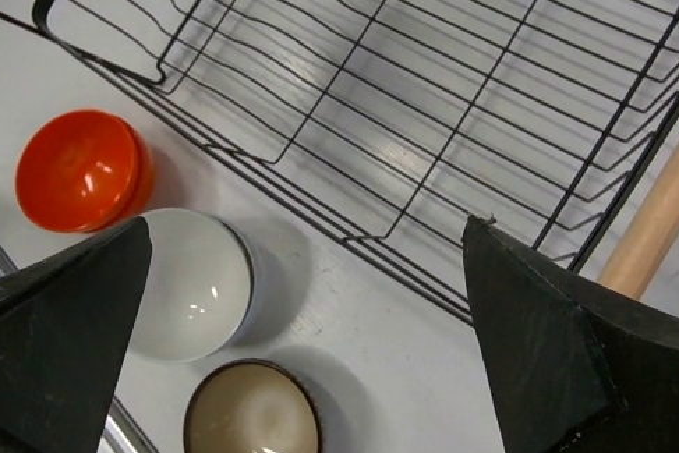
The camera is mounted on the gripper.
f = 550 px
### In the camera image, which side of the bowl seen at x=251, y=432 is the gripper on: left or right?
right

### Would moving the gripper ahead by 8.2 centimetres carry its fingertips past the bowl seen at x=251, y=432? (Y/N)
Y

